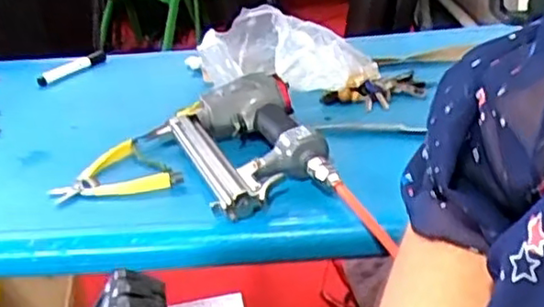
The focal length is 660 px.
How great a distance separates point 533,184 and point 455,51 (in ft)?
2.831

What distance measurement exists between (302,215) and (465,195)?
0.381 meters

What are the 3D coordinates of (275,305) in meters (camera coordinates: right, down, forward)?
(0.008, 0.303, 1.315)

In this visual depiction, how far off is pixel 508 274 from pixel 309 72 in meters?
0.653

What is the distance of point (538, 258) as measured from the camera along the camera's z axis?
0.215 meters

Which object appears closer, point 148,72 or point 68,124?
point 68,124

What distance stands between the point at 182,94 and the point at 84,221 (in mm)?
406

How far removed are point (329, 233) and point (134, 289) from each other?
0.886ft

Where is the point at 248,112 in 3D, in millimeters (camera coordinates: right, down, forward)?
(-30, -52, 839)

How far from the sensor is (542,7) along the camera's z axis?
72.0cm

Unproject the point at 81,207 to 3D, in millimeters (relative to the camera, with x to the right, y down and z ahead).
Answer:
(-206, 58, 727)

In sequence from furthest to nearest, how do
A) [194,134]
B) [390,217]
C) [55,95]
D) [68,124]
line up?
[55,95]
[68,124]
[194,134]
[390,217]

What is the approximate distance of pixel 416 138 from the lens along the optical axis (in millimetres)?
805

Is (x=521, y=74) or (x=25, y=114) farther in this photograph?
(x=25, y=114)

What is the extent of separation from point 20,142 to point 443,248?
727 mm

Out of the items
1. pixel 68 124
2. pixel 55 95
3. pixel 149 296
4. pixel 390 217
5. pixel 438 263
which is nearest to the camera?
pixel 438 263

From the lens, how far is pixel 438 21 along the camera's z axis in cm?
249.5

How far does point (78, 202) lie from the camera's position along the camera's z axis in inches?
28.99

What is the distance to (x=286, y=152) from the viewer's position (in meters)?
0.720

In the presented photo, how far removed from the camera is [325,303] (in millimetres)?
1300

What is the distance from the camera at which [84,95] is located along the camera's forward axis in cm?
104.1

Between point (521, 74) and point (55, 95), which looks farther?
point (55, 95)

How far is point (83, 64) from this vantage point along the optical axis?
3.881ft
